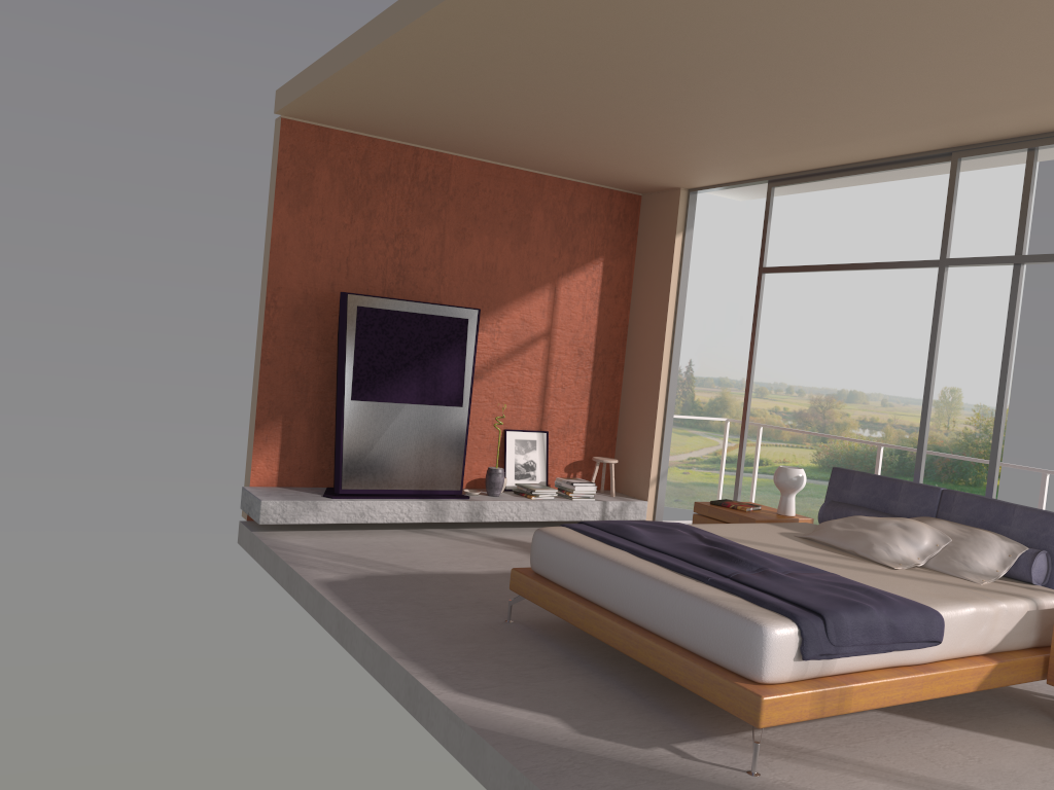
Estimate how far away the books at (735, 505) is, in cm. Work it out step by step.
Edges: (709, 501), (760, 509)
Actual span ~ 37.4 cm
Apparent span = sqrt((760 - 709)**2 + (509 - 501)**2) = 52 px
Focal length ~ 910 px
Depth = focal length * actual span / apparent span = 910 * 37.4 / 52 = 654.5 cm
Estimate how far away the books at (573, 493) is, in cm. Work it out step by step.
Edges: (557, 492), (595, 496)
Actual span ~ 34.4 cm
Apparent span = sqrt((595 - 557)**2 + (496 - 492)**2) = 38 px
Depth = focal length * actual span / apparent span = 910 * 34.4 / 38 = 823.8 cm
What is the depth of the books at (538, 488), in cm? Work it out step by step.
Edges: (514, 486), (557, 489)
Actual span ~ 37.6 cm
Apparent span = sqrt((557 - 514)**2 + (489 - 486)**2) = 43 px
Depth = focal length * actual span / apparent span = 910 * 37.6 / 43 = 795.7 cm
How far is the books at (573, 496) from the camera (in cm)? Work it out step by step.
Edges: (556, 494), (595, 498)
Actual span ~ 34.7 cm
Apparent span = sqrt((595 - 556)**2 + (498 - 494)**2) = 39 px
Depth = focal length * actual span / apparent span = 910 * 34.7 / 39 = 809.7 cm
